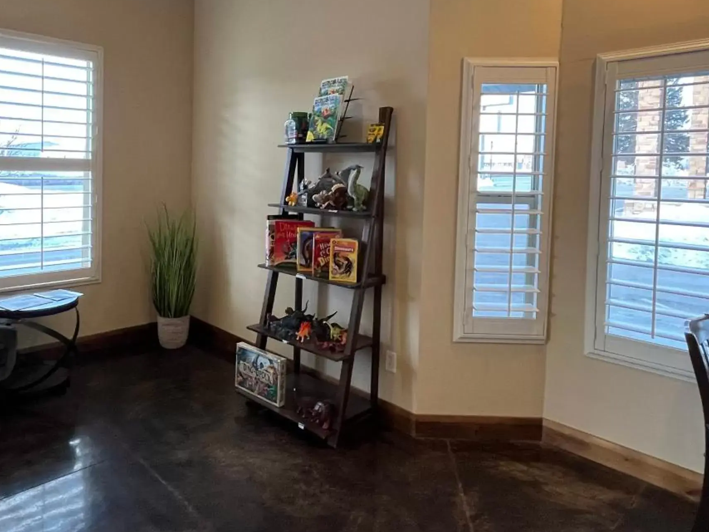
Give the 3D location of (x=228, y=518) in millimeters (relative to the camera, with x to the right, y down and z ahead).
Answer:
(-545, 1031, 2258)

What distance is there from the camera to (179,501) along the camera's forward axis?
7.65 ft

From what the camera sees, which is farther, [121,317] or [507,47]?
[121,317]

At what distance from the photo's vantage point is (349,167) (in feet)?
9.67

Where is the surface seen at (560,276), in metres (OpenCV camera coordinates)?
(1.05, 0.03, 2.90)

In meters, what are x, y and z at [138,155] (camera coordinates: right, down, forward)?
(-1.76, -0.89, 3.86)

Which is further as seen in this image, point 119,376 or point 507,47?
point 119,376

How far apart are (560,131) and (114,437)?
288 cm

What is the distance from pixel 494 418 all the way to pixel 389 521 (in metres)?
0.97

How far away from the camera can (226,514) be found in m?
2.28

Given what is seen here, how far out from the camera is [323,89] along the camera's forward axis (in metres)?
2.92

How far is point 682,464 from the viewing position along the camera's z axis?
2740mm

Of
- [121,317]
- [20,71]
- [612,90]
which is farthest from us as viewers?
[121,317]

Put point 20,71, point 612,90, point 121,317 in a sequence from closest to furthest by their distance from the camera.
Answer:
point 612,90 < point 20,71 < point 121,317

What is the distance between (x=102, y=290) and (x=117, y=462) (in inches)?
66.3

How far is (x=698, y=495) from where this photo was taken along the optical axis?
272cm

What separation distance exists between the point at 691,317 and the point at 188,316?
3.29 meters

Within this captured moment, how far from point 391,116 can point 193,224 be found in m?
2.25

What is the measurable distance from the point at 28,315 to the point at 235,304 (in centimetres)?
148

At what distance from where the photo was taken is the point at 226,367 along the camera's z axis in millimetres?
3873

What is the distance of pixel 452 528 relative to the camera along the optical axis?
92.6 inches

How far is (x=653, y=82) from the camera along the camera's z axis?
2.51m
